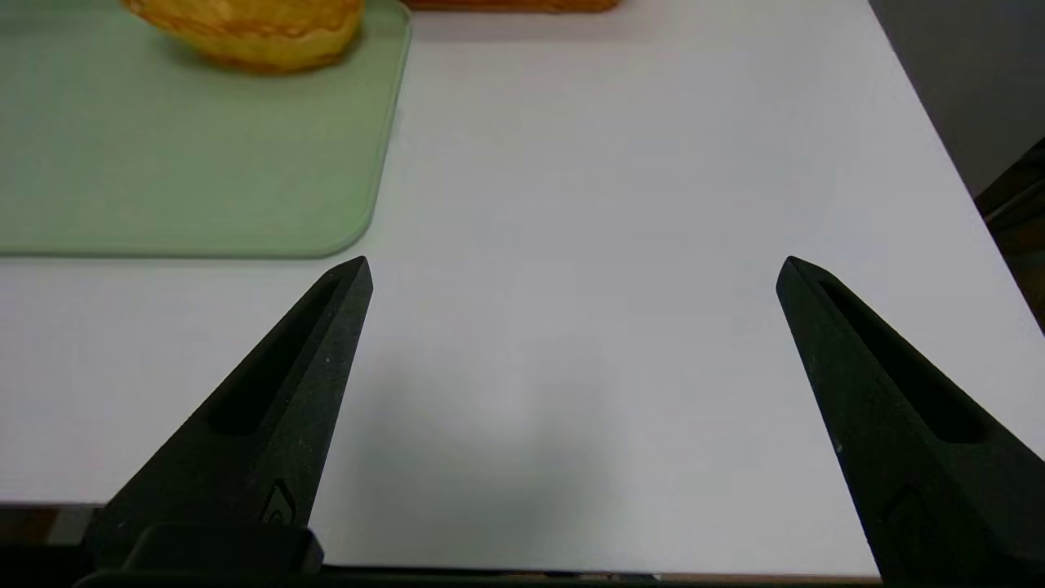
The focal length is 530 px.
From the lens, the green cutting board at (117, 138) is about 0.379 metres away.
